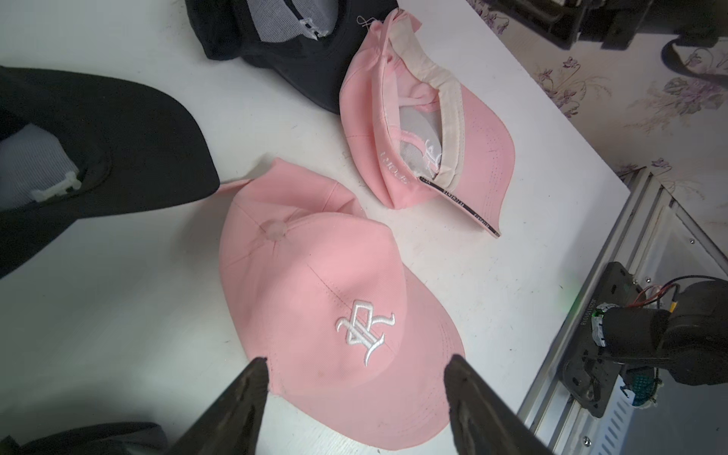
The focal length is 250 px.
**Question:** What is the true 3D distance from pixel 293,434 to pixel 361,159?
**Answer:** roughly 26.4 centimetres

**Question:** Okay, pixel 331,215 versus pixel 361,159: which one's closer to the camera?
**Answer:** pixel 331,215

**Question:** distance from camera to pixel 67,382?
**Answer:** roughly 20.2 centimetres

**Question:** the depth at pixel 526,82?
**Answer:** roughly 43.7 centimetres

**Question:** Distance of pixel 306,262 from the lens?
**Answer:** roughly 20.4 centimetres

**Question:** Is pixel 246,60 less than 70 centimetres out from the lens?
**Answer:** yep

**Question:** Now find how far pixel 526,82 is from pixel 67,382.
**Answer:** roughly 66.5 centimetres

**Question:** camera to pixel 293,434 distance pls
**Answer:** roughly 23.3 centimetres

